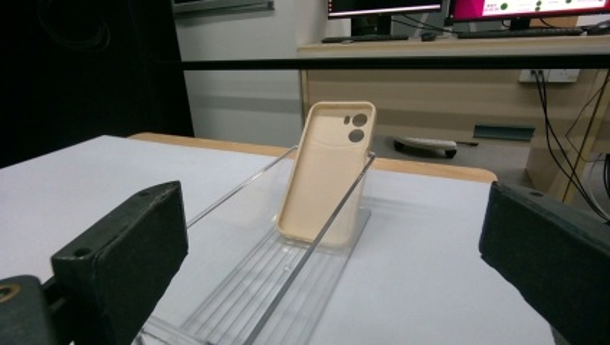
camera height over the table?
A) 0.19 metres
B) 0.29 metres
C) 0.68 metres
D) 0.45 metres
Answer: A)
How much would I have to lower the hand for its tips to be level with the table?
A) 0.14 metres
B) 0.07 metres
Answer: A)
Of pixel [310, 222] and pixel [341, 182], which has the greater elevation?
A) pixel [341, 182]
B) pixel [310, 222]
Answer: A)
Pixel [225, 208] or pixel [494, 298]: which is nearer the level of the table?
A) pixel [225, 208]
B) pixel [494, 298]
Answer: B)
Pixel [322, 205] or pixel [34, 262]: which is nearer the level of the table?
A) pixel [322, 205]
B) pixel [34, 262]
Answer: B)
